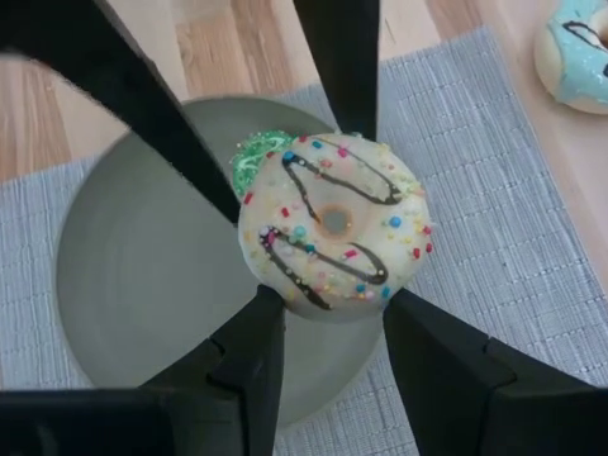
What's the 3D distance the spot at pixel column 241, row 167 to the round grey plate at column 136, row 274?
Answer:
9 cm
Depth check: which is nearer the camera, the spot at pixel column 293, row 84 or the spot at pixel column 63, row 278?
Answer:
the spot at pixel column 63, row 278
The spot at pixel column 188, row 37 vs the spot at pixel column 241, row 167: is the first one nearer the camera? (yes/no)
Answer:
no
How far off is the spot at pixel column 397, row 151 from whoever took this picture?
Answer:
26 cm
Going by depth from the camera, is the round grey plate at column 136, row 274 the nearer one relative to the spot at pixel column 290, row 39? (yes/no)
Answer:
yes
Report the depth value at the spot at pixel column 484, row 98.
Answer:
27 cm
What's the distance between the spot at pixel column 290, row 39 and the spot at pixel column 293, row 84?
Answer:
4 cm
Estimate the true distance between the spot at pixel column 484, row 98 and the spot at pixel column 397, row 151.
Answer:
7 cm
